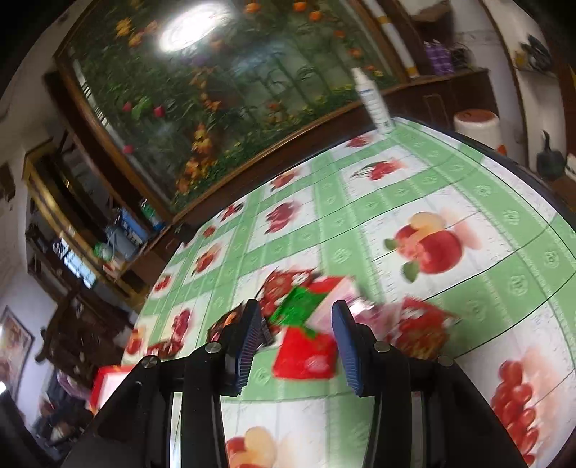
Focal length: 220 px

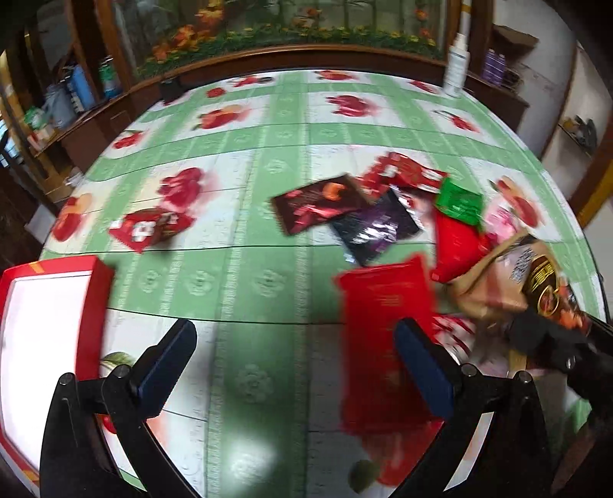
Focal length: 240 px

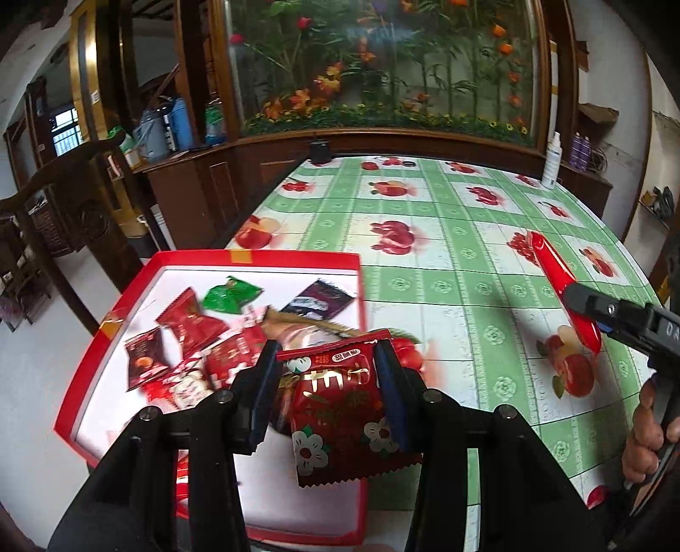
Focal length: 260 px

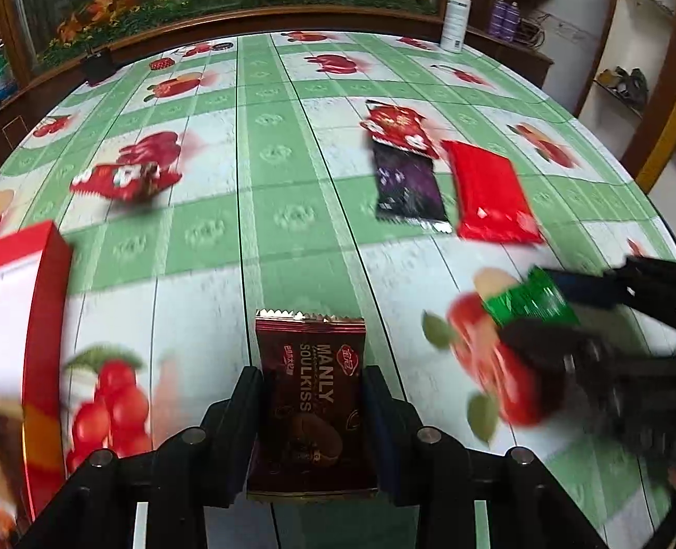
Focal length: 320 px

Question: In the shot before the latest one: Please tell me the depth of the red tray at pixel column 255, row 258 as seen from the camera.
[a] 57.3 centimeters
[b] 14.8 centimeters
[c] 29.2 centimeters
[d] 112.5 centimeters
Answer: [c] 29.2 centimeters

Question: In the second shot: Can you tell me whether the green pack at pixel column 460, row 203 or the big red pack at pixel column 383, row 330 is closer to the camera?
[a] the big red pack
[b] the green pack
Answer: [a] the big red pack

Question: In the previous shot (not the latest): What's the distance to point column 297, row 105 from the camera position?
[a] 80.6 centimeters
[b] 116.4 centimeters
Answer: [b] 116.4 centimeters

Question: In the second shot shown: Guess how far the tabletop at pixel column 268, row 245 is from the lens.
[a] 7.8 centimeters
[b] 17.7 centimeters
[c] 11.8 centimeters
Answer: [b] 17.7 centimeters

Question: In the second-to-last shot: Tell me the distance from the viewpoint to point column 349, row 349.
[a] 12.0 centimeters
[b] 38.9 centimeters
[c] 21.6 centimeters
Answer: [a] 12.0 centimeters

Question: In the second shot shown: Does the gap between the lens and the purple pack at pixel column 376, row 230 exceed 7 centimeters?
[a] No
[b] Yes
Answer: [b] Yes

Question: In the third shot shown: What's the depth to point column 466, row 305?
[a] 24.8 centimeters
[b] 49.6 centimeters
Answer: [a] 24.8 centimeters

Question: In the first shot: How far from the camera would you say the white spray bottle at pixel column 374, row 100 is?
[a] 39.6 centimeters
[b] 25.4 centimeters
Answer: [a] 39.6 centimeters

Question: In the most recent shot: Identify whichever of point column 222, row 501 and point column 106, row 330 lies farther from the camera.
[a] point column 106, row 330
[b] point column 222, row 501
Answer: [a] point column 106, row 330

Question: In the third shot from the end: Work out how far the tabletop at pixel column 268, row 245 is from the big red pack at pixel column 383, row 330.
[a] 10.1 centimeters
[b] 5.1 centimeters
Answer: [a] 10.1 centimeters

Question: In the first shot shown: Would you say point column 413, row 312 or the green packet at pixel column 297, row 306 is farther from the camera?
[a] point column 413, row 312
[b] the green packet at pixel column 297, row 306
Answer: [b] the green packet at pixel column 297, row 306

